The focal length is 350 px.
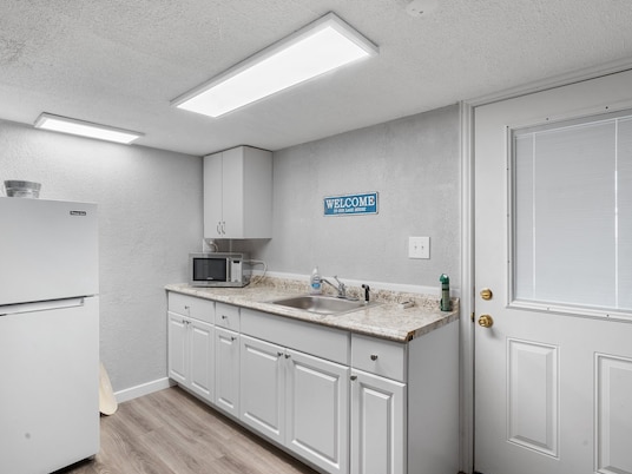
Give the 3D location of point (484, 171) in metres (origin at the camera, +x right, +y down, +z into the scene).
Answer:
(0.99, -0.39, 2.08)

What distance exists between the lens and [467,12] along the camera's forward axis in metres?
1.30

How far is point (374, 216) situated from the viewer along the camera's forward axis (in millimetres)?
2612

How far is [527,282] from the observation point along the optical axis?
1.95 m

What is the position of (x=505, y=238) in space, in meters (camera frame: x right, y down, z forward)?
(1.07, 0.01, 2.00)

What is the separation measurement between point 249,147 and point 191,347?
1809 mm

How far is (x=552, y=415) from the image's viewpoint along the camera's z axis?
6.02 feet

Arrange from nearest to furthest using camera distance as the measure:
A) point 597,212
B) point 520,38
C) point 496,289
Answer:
point 520,38 < point 597,212 < point 496,289

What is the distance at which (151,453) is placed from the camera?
2.34 metres

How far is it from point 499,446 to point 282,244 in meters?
2.17

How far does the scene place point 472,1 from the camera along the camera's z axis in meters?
1.24

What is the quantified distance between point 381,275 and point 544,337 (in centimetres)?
104

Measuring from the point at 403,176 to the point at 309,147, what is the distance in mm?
977

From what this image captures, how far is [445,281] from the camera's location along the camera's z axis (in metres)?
2.11

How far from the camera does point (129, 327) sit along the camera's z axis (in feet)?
10.2

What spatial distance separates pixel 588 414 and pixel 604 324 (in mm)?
451

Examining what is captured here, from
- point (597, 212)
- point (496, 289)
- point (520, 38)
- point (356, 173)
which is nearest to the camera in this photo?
point (520, 38)

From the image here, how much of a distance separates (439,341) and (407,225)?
31.9 inches

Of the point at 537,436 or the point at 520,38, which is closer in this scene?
the point at 520,38

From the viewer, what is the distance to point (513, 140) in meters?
1.99

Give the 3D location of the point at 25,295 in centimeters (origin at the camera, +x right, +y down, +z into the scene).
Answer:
(-167, 33, 206)

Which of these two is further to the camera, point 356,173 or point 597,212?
point 356,173
